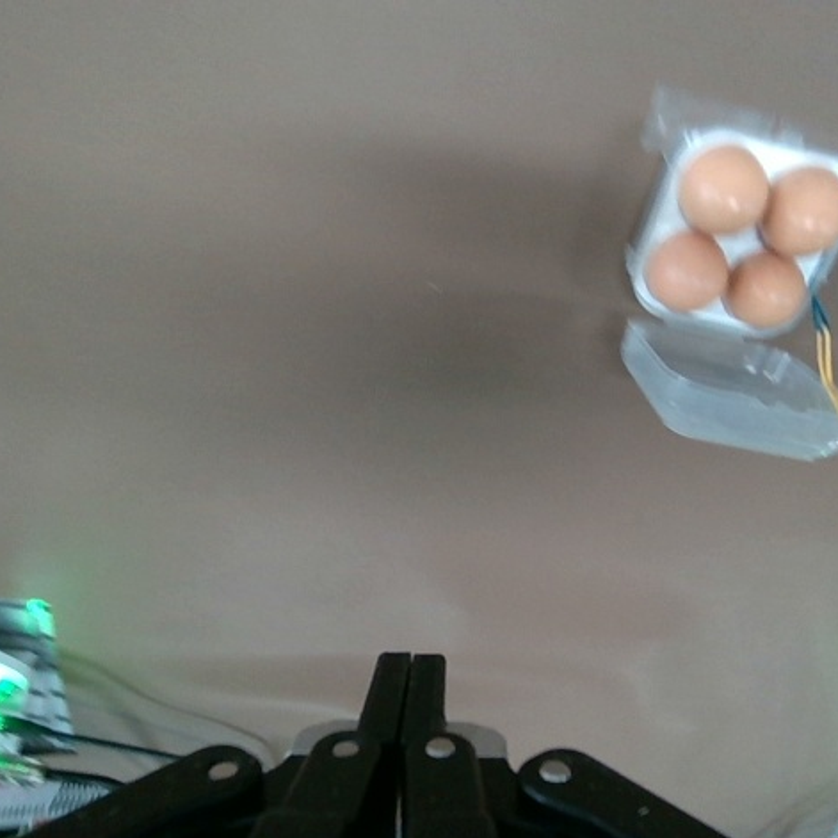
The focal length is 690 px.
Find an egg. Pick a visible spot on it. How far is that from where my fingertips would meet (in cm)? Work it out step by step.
Where the fingertips would meet: pixel (412, 695), depth ≈ 16.4 cm
Egg: pixel (725, 185), depth ≈ 33.5 cm
Ahead = object depth − fingertip depth = 33.5 − 16.4 = 17.1 cm
Right of the fingertips ≈ 14.2 cm
Down from the fingertips ≈ -18.4 cm
Straight-line distance = √(ahead² + right² + down²) = √(17.1² + 14.2² + (-18.4)²) = 28.9 cm
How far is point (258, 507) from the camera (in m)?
0.509
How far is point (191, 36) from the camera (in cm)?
33.8
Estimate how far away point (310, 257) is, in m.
0.402
